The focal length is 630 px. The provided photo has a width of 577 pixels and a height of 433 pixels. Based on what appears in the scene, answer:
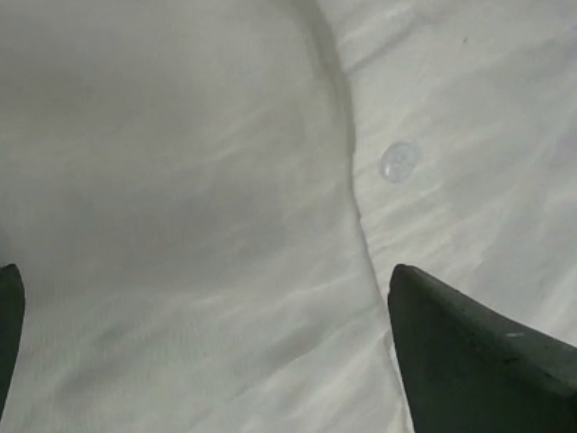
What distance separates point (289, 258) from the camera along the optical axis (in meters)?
0.18

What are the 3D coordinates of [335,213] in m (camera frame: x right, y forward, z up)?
(0.013, 0.179, 0.001)

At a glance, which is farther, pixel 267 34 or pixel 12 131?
pixel 267 34

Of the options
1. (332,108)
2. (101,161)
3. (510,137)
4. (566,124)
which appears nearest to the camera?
(101,161)

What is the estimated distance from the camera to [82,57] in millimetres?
129

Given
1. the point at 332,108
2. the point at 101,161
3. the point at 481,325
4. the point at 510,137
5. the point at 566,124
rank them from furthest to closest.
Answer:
the point at 566,124
the point at 510,137
the point at 332,108
the point at 101,161
the point at 481,325

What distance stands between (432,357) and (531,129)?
12.1 cm

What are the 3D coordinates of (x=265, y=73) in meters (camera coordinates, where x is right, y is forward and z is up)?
(-0.006, 0.153, 0.035)

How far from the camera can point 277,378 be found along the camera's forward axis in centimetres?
19.2

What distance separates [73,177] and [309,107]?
62mm

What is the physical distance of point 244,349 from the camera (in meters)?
0.18

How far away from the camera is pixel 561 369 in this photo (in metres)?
0.09

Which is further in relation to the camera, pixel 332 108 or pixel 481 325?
pixel 332 108

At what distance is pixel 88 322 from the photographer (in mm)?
155

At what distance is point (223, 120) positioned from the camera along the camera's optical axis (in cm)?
15.2

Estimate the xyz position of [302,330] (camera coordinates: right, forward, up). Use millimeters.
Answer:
(4, 192, -34)

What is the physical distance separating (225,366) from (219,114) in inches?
2.95

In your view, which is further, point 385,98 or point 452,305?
point 385,98

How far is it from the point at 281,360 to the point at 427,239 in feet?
0.20

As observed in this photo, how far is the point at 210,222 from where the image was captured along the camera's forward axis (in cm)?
16.2

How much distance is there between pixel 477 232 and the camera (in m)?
0.22

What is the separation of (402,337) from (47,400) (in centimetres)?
8.9
